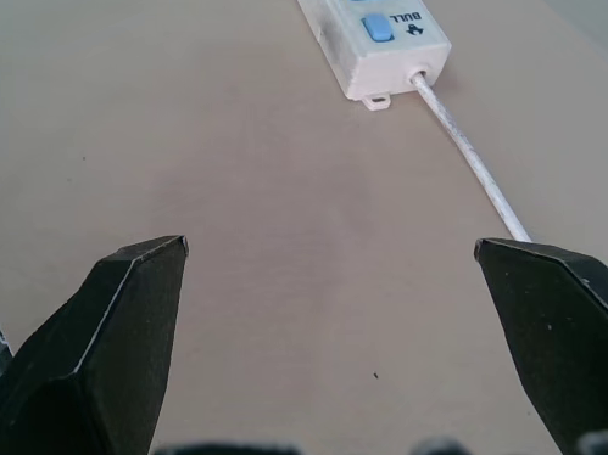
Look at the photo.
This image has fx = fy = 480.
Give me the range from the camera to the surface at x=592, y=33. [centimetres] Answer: 35.3 centimetres
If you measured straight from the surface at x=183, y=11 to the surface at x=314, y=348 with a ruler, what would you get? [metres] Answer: 0.221 metres
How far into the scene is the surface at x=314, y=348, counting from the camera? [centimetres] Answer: 20.8 centimetres
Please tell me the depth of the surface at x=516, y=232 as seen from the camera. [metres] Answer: 0.249 metres
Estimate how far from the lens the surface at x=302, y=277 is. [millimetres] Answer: 223 millimetres
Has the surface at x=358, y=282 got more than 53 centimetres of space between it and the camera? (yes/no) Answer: No
